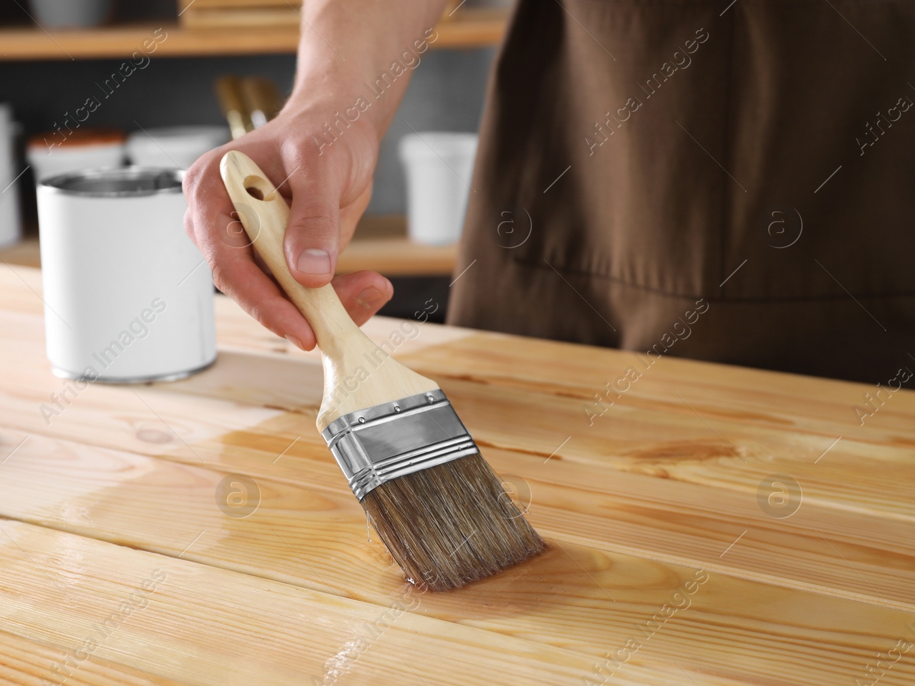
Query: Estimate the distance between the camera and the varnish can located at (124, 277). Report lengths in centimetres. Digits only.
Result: 82.1
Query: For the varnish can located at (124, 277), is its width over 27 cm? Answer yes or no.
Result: No.
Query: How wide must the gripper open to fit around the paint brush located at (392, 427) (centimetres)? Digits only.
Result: 5.4
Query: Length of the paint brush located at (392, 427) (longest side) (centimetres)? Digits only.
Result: 21.4
